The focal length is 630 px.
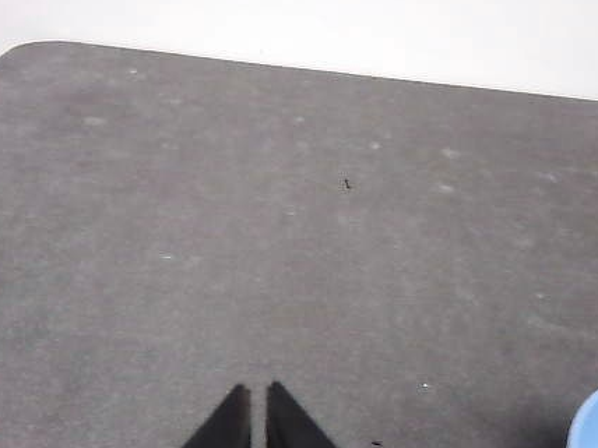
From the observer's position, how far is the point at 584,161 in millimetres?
572

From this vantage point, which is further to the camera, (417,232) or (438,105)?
(438,105)

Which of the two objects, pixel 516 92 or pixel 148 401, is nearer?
pixel 148 401

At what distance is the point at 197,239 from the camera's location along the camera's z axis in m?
0.388

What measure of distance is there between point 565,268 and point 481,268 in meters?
0.056

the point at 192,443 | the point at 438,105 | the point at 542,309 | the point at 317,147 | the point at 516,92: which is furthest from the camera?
the point at 516,92

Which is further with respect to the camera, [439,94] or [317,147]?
[439,94]

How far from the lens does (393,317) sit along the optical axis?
0.345 meters

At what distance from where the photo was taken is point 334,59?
71.6 centimetres

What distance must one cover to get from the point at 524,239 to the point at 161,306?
0.251 m

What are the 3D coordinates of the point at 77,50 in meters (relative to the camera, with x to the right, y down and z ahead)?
(-0.240, -0.188, 0.685)

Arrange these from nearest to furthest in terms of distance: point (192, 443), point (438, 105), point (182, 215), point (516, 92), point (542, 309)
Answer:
1. point (192, 443)
2. point (542, 309)
3. point (182, 215)
4. point (438, 105)
5. point (516, 92)

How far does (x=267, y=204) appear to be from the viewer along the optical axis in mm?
439

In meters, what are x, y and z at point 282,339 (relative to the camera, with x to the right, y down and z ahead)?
(-0.008, 0.058, 0.317)

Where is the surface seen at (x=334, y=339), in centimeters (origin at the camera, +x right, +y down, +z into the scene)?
(1.8, 5.9, 32.2)

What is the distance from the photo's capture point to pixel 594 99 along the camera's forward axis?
29.00 inches

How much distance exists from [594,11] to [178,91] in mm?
438

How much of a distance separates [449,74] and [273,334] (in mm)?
494

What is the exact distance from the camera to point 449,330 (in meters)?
0.342

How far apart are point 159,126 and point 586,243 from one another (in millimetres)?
338

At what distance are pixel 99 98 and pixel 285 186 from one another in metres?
0.220

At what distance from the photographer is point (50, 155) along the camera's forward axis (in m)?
0.463

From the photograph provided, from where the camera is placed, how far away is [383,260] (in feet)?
1.296
